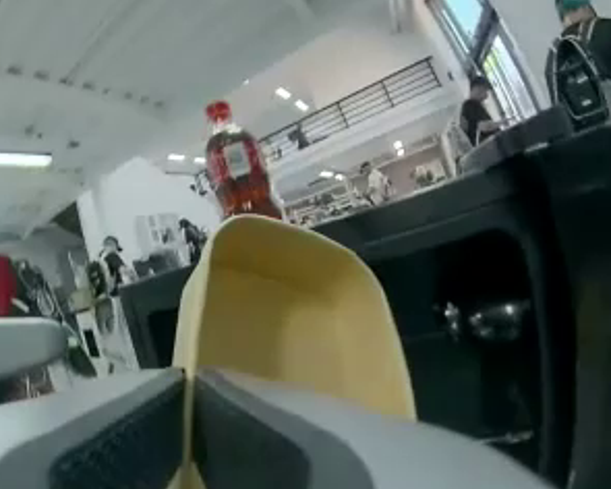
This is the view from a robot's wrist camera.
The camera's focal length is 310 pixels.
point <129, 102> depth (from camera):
249 cm.
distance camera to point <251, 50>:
254 cm.
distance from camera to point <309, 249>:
17 cm.
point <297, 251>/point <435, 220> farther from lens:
Point <435, 220>.
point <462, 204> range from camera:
19 cm.
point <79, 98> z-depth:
202 cm.
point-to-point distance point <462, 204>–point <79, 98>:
296 cm.
